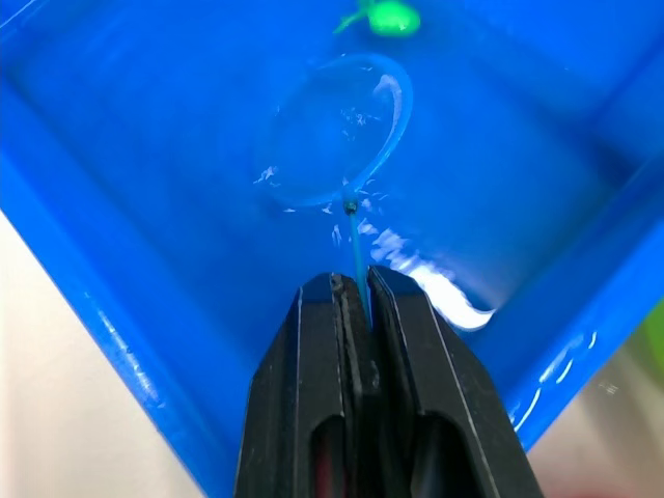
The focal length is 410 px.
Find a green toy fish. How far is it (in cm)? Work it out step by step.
Pixel: (392, 18)
Opposite edges: (343, 18), (419, 18)
Span in the image = 419 - 343 = 76 px
Physical span ≈ 3.4 cm
Distance = focal length × physical span / span in the image = 410 × 3.4 / 76 = 18.3 cm
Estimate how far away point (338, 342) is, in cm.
6.5
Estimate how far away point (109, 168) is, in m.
0.180
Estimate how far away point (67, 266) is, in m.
0.114
